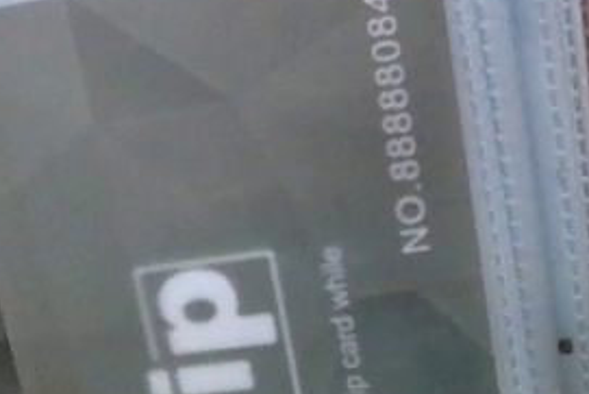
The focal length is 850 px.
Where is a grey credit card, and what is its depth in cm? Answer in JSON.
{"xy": [214, 164], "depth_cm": 8.4}
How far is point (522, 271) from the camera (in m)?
0.08
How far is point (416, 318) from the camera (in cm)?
8.4
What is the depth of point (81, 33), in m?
0.08
